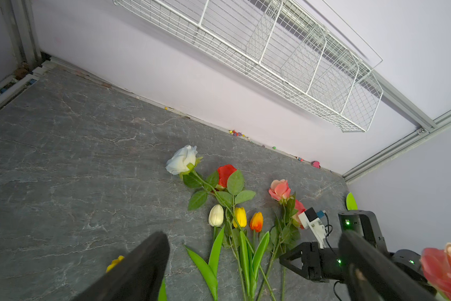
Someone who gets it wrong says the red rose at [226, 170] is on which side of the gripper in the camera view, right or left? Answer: Right.
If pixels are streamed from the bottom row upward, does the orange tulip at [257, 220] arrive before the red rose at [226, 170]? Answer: Yes.
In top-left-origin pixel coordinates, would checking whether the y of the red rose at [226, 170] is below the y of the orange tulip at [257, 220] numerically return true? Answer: Yes.
